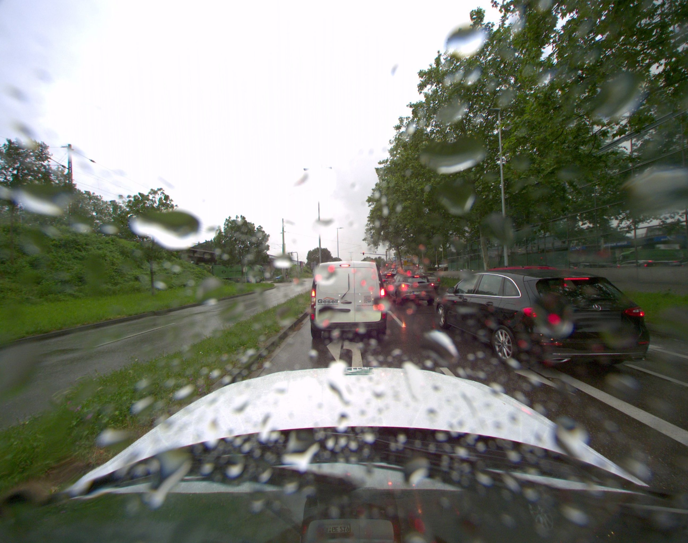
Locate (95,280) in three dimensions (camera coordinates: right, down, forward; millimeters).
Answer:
(-17988, 771, 18249)

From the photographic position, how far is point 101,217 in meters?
65.5

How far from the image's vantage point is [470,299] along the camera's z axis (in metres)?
5.28

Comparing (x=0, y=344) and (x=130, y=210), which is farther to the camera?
(x=130, y=210)

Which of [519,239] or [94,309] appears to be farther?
[519,239]

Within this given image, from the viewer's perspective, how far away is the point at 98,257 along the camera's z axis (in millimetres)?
22339

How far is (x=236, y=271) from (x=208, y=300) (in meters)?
35.9

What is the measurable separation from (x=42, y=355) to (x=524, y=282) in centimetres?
1345

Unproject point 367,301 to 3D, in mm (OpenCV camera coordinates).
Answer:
(404, 671, 5581)

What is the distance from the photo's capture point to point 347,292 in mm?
5580

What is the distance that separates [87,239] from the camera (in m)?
24.1

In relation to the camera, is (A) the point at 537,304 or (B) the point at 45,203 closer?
(A) the point at 537,304

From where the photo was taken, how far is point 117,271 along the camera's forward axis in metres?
21.4

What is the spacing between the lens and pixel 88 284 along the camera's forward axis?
58.5 feet

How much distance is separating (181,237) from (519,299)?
22.0 m

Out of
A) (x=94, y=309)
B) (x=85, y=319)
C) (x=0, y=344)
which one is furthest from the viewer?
(x=94, y=309)

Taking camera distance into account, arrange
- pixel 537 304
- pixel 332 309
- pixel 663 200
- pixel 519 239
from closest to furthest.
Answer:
pixel 537 304 → pixel 332 309 → pixel 663 200 → pixel 519 239

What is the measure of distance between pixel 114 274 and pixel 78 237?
5.14 meters

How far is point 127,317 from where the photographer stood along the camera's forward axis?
11067 mm

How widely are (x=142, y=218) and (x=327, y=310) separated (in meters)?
16.7

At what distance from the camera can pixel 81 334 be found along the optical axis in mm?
9397

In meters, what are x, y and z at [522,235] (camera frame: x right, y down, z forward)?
(24.58, -4.83, 36.43)

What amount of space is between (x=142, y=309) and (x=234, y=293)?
886 cm
